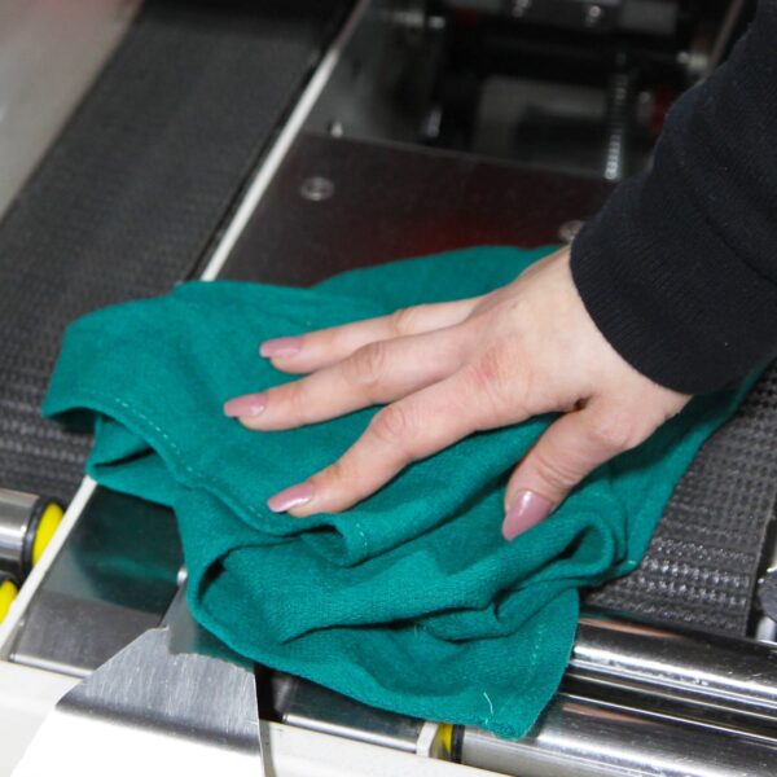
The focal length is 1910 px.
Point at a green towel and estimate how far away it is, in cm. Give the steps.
Position in the image: (386, 553)
Edges: (60, 356), (578, 605)
Apparent size = √((578 - 60)² + (605 - 356)²) = 575 px
Actual size ≈ 20.5 cm
Depth = focal length · actual size / apparent size = 1910 · 20.5 / 575 = 68.1 cm
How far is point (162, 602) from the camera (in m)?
0.699
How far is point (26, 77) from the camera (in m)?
0.875
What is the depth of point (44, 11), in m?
0.884
